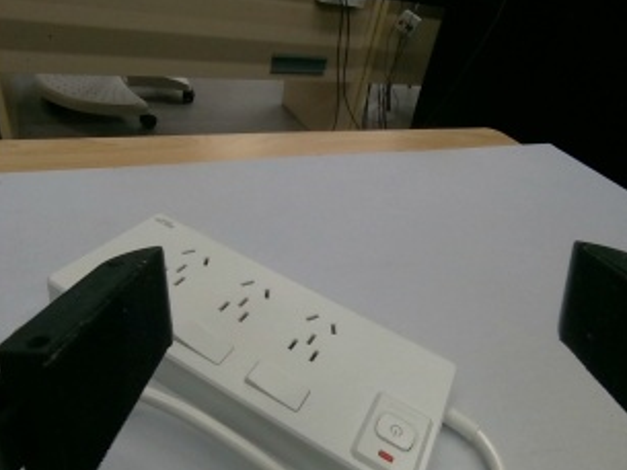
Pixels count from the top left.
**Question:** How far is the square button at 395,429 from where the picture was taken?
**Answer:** 20.2 centimeters

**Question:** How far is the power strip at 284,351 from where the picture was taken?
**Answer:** 22.8 centimeters

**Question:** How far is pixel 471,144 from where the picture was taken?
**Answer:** 63.0 centimeters

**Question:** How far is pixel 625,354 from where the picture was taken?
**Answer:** 7.8 centimeters

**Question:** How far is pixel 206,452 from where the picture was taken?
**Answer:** 20.4 centimeters

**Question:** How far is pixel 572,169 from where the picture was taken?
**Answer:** 59.4 centimeters

